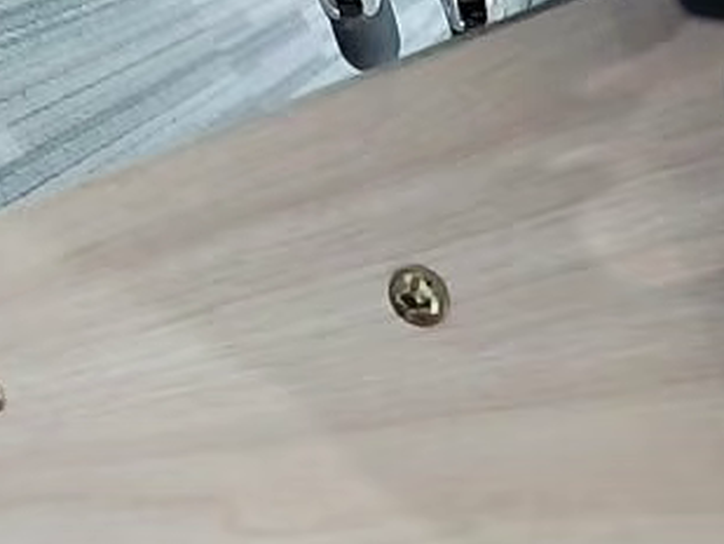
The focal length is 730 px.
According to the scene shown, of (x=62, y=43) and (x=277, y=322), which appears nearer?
(x=277, y=322)

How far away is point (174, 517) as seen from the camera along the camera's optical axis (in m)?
0.178

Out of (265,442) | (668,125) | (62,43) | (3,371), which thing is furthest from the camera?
(62,43)

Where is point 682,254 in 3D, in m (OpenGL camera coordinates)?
(0.047, 0.003, -0.101)

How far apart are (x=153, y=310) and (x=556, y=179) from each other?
0.090 metres

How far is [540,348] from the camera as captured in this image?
4.67 inches

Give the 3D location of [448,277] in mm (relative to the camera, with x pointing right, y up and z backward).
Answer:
(15, -1, -124)

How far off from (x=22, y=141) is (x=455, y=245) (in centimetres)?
83.8

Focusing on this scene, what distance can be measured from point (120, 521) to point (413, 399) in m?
0.090

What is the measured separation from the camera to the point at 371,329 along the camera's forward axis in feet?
0.446

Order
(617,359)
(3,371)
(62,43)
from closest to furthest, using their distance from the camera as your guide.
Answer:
(617,359) → (3,371) → (62,43)

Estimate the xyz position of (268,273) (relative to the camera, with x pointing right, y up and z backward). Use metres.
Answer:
(-0.016, 0.000, -0.142)

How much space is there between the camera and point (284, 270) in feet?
0.459

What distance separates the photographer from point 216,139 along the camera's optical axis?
0.445 ft

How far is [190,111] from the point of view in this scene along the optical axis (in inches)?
40.88

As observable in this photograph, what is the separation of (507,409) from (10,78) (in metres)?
0.868

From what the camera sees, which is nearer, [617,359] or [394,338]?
[617,359]

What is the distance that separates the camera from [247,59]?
1133 mm

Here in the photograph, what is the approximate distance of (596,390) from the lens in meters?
0.116

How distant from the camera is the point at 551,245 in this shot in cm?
11.1

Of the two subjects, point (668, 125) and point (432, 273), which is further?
point (432, 273)

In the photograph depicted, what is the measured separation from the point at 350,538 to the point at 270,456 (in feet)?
0.077
